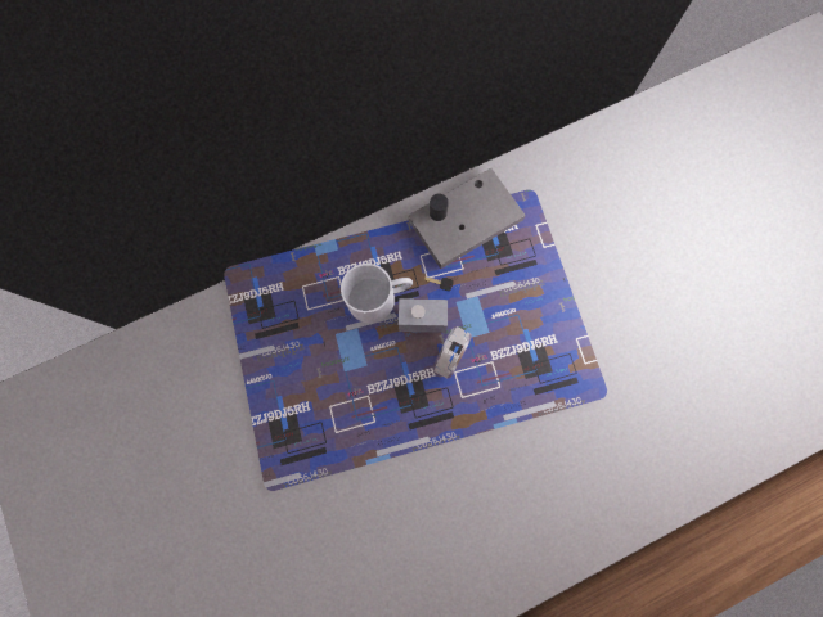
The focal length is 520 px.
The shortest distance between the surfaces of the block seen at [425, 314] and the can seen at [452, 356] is 0.4 inches.
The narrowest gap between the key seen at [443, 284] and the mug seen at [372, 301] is 1.6 inches.
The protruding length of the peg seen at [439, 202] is 1.8 inches.
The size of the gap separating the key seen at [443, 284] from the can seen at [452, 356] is 3.3 inches.
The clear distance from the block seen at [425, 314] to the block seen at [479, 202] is 2.9 inches.
